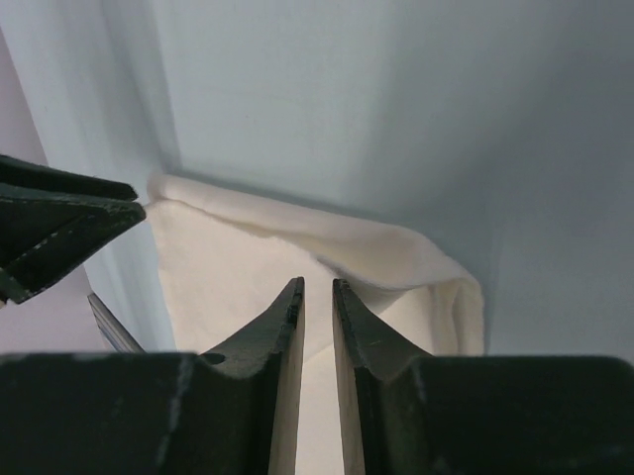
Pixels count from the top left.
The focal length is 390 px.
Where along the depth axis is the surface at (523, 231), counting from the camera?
It's 12.0 centimeters away.
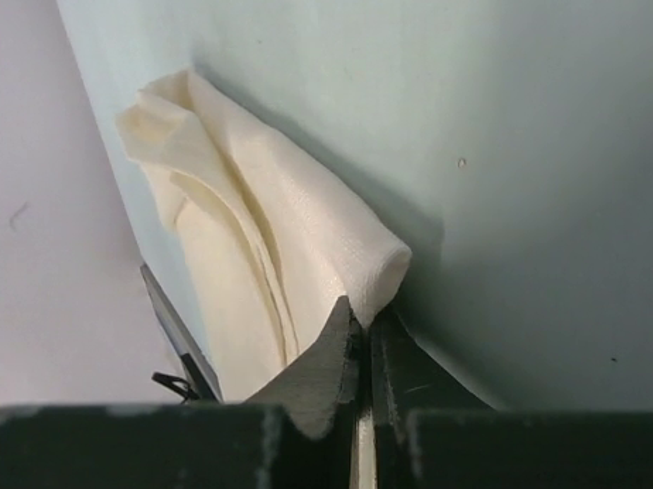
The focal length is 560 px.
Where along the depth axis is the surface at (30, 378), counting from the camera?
It's 78.9 centimeters away.
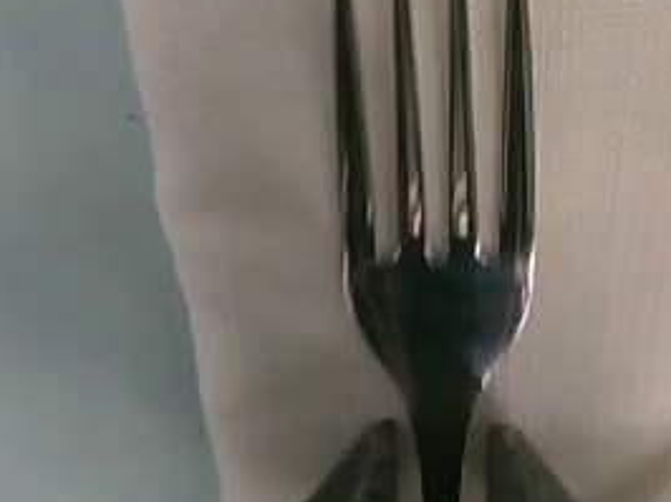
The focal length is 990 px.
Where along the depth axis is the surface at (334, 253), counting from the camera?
It's 13.2 centimeters away.
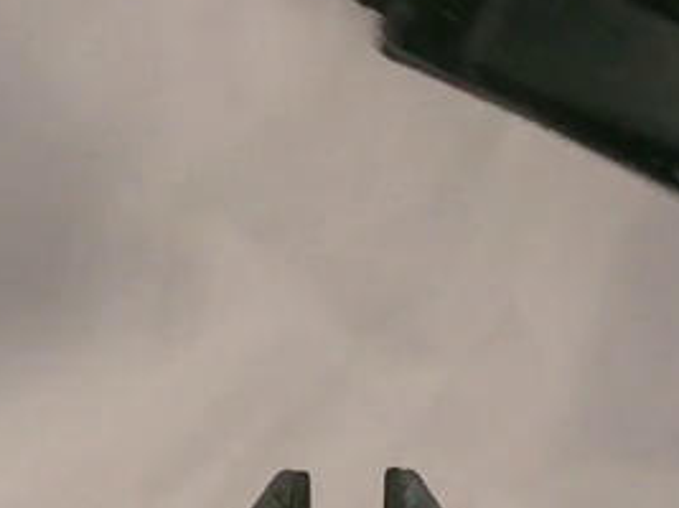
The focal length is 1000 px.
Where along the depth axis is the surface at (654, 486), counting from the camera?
It's 35.5 centimeters away.
